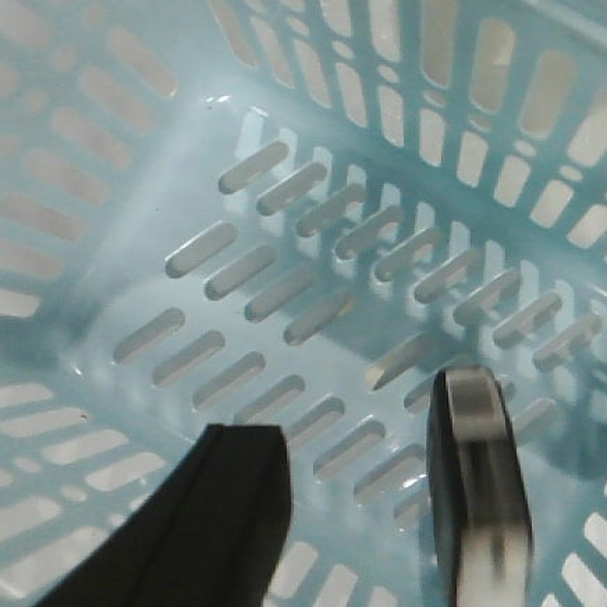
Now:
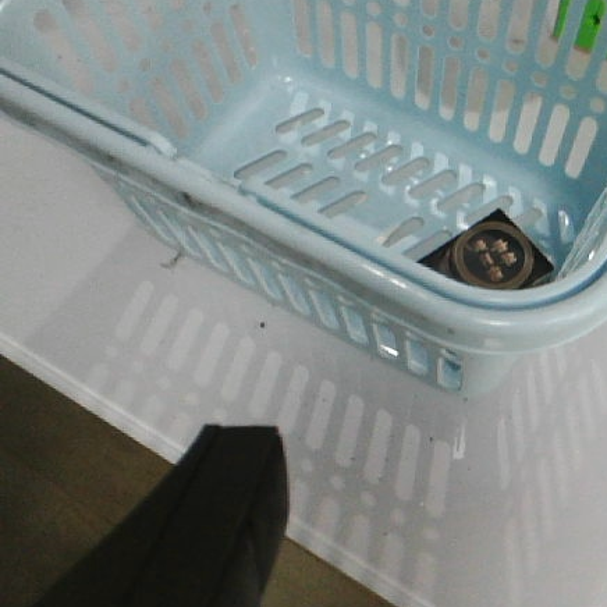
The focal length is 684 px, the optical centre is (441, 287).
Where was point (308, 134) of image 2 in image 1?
[266, 193]
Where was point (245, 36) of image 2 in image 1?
[147, 65]
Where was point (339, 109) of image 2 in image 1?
[308, 144]
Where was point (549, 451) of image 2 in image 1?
out of view
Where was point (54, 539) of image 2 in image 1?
hidden
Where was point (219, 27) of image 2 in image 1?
[96, 74]
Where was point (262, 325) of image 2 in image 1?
hidden
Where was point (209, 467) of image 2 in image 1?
on the gripper
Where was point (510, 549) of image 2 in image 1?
out of view
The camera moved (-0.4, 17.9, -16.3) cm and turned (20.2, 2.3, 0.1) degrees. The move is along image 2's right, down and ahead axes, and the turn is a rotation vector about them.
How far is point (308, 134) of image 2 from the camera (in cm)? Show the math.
Same point in image 1: (266, 193)
Lens distortion: small
With the camera's turn undone = (266, 193) rotated by (-20.2, -2.3, -0.1) degrees = (233, 438)
Disparity in y = 438 - 134 = 304 px
Pixels from centre = 438 - 287 = 151 px
Depth = (focal length * move down - pixels from centre * move ahead) / disparity = (684 * 17.9 - 151 * (-16.3)) / 304 = (12243.6 - (-2461.3)) / 304 = 14704.9 / 304 = 48.4 cm
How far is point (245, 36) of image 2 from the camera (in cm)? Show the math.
Same point in image 1: (147, 65)
Lens distortion: small
With the camera's turn undone = (147, 65) rotated by (-20.2, -2.3, -0.1) degrees = (129, 312)
Disparity in y = 312 - 36 = 276 px
Pixels from centre = 312 - 287 = 25 px
Depth = (focal length * move down - pixels from centre * move ahead) / disparity = (684 * 17.9 - 25 * (-16.3)) / 276 = (12243.6 - (-407.5)) / 276 = 12651.1 / 276 = 45.8 cm
